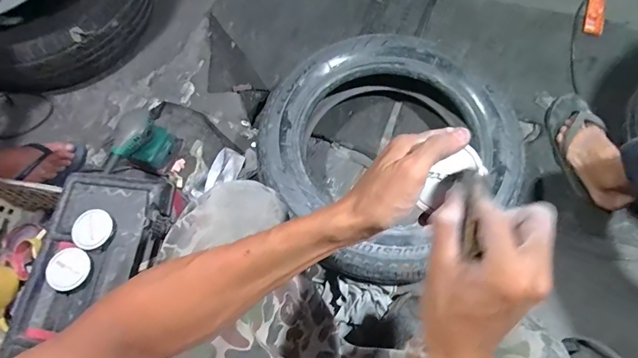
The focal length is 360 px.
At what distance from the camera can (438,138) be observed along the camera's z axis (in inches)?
11.38

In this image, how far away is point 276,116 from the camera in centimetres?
75.5

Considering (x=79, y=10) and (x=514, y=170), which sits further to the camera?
(x=79, y=10)

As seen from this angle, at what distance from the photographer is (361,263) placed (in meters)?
0.651

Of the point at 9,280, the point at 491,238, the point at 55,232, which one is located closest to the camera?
the point at 491,238

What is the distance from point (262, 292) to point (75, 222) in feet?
1.549

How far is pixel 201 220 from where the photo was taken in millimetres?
391

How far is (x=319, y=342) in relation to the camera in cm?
49.9

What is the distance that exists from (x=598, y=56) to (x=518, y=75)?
220 millimetres

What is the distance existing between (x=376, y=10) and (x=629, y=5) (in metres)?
0.693

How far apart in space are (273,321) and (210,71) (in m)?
0.784

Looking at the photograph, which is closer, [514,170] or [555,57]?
[514,170]

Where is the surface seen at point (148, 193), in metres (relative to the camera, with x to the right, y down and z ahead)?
(-0.303, 0.026, 0.645)

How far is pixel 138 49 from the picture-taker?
3.448 ft

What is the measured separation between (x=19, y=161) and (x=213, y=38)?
0.575 metres

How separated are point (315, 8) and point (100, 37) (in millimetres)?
584

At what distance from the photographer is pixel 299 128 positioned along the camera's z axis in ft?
2.553

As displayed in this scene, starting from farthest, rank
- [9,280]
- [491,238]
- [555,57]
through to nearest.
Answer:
[555,57] → [9,280] → [491,238]

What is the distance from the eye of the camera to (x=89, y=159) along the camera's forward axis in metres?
0.916

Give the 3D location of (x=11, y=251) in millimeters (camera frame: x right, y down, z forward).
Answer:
(-666, 156, 788)

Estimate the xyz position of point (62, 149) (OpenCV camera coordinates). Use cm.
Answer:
(-63.1, -7.2, 89.4)

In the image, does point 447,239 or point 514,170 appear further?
point 514,170

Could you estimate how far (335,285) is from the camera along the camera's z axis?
723 mm
